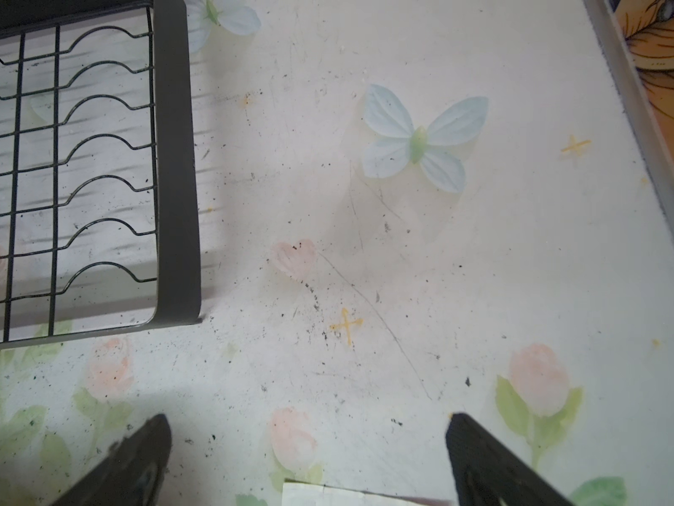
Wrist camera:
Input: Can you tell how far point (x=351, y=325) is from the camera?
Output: Approximately 8.7 inches.
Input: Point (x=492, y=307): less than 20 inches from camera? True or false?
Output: True.
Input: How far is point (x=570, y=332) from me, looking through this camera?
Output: Approximately 8.8 inches.
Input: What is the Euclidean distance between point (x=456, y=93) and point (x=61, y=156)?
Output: Approximately 14.1 inches.
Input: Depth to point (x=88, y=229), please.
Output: Approximately 9.1 inches.
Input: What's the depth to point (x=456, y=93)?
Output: Approximately 10.4 inches.
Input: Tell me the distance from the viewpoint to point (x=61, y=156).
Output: Approximately 9.4 inches.
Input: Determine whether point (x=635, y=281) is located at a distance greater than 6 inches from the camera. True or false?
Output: True.
